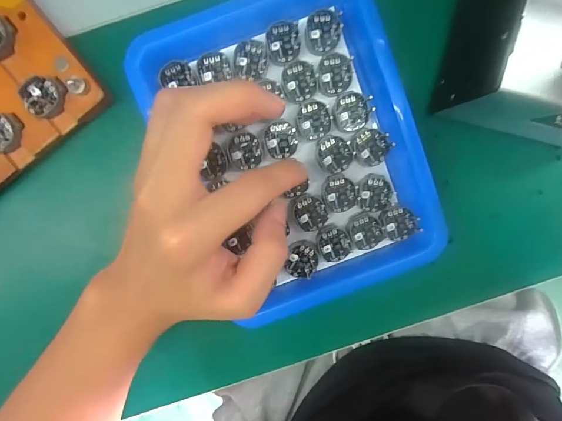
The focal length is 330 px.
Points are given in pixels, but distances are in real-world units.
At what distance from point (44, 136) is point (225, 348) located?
0.21 metres

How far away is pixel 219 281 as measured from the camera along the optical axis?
17.4cm

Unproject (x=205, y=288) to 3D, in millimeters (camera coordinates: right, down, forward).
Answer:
(-38, 39, 168)

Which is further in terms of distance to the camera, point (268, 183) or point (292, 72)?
point (292, 72)

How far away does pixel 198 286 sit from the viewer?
0.17 meters

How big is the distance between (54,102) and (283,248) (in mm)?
188

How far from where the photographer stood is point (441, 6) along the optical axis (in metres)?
0.25

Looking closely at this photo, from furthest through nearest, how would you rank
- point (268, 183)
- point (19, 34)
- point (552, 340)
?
point (552, 340) → point (19, 34) → point (268, 183)

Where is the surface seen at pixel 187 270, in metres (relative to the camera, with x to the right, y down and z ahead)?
(-0.044, 0.028, 0.157)

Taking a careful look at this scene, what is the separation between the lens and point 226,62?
0.771ft

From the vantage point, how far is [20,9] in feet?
0.74

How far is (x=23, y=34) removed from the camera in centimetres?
22.6

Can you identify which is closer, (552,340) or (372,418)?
(372,418)

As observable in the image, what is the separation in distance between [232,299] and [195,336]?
0.356 ft

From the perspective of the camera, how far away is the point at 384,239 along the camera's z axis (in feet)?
0.83

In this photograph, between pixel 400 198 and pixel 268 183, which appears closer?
pixel 268 183

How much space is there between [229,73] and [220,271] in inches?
5.69

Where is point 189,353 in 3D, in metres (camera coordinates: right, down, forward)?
(-0.072, 0.113, 0.262)

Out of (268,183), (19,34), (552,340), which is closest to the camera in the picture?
(268,183)

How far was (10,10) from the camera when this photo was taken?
0.736 feet

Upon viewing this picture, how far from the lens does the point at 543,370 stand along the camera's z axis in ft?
1.22

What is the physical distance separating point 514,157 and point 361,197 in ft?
0.44

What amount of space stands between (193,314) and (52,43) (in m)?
0.21
